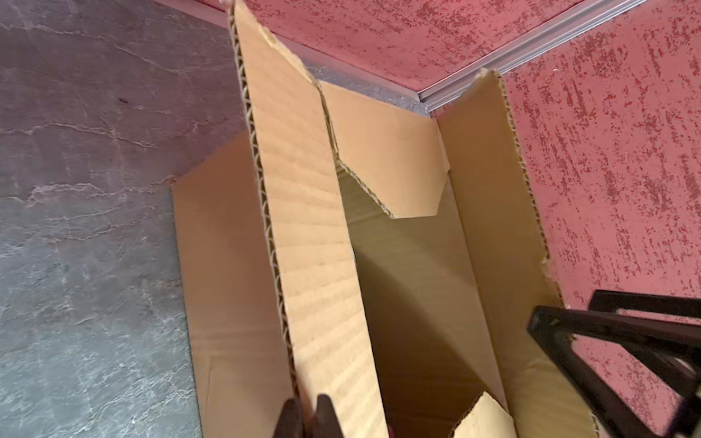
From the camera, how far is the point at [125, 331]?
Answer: 22.1 cm.
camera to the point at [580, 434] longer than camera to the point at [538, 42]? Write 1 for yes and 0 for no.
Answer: 0
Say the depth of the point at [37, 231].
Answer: 19.5 cm.
